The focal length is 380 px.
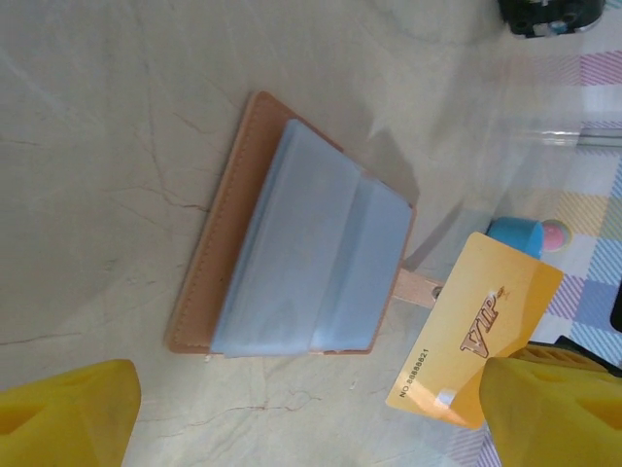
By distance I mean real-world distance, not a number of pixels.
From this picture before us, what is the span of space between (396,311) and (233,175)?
0.190 metres

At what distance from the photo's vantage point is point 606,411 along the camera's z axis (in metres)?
0.070

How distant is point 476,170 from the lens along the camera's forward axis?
353 millimetres

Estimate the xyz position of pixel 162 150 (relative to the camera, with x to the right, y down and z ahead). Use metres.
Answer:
(-0.047, -0.028, 0.124)

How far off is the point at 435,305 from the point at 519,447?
86mm

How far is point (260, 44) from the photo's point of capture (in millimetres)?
144

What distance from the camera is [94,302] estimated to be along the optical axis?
119 millimetres

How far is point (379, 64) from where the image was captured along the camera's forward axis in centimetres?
20.4

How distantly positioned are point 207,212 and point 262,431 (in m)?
0.124

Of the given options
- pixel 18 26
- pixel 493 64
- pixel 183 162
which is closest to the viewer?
pixel 18 26

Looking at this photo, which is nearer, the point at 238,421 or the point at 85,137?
the point at 85,137

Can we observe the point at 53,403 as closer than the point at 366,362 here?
Yes

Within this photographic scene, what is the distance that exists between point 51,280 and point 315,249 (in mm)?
102

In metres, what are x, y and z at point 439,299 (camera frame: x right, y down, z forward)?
(0.057, 0.027, 0.162)

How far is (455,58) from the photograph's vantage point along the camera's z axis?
0.888ft

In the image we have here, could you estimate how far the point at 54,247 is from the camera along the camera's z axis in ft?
0.351

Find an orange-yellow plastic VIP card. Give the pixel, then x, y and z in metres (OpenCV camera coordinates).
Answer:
(477,326), at (0.076, 0.040, 0.167)

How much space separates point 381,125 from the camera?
0.217 metres
